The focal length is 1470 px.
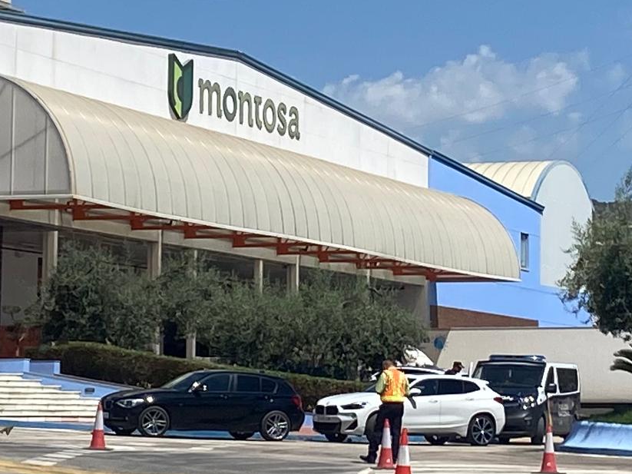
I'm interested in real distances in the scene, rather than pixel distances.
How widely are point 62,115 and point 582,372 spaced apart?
17853mm

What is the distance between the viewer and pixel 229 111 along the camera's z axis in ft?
158

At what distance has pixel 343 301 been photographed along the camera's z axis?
132ft

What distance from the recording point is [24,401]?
33.6m

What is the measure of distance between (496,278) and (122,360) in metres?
23.5

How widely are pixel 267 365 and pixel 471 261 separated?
17.3 meters

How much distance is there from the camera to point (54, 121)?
36.8 m

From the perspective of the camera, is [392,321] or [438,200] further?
[438,200]

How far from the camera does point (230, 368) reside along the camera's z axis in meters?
36.2

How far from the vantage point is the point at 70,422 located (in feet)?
107

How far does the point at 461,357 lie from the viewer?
50.4 metres

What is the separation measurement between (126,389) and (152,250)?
8.40 meters

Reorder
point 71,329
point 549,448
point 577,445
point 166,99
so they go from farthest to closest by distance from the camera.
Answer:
1. point 166,99
2. point 71,329
3. point 577,445
4. point 549,448

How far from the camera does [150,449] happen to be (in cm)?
2361

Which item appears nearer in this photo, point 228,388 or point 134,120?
point 228,388

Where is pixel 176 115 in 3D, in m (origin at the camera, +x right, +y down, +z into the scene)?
(-4.32, -3.75, 45.39)

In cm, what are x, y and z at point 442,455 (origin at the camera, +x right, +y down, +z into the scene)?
(219, 376, 2525)

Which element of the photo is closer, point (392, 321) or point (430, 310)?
point (392, 321)

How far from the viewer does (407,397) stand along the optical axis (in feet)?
71.5

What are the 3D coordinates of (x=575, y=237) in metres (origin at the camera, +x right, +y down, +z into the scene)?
(6.02, 0.00, 33.86)

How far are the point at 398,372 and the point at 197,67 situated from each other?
27.0 m

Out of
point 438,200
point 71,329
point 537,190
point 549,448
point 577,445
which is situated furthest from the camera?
point 537,190

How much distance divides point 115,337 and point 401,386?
1752cm
